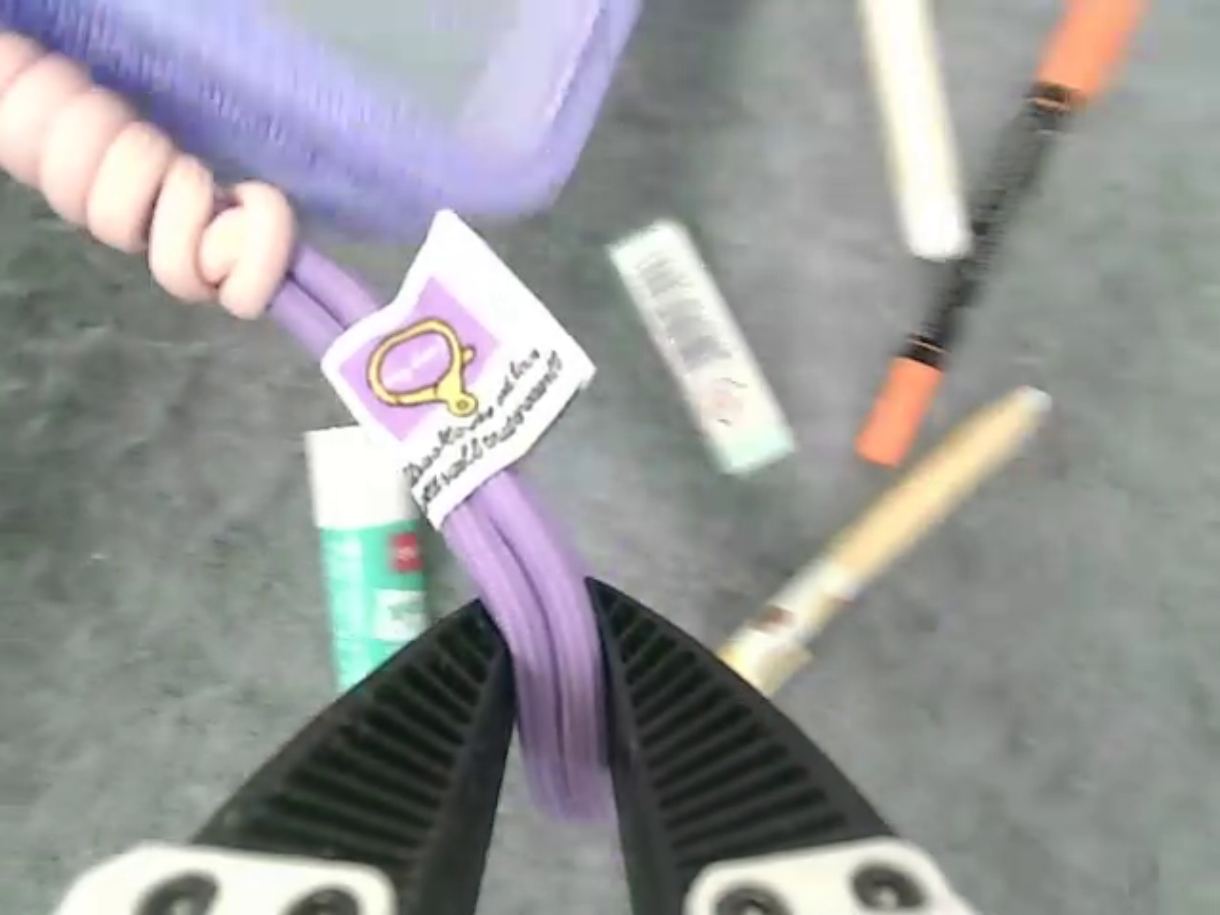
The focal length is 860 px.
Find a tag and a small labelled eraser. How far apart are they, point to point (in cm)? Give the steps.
Tag: pixel (454, 372), depth ~ 11.1 cm
Small labelled eraser: pixel (696, 344), depth ~ 19.1 cm
Offset in the image plane ~ 4.0 cm
Depth offset = 19.1 - 11.1 = 8.0 cm
Total distance = sqrt(offset in the image plane**2 + depth offset**2) = sqrt(4.0**2 + 8.0**2) = 8.9 cm
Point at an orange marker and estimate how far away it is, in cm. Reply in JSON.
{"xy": [992, 212], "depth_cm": 21.7}
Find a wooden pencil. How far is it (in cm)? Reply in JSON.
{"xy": [896, 517], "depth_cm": 21.0}
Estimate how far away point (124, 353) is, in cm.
18.8
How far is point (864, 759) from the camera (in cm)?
21.9
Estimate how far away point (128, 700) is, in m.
0.191
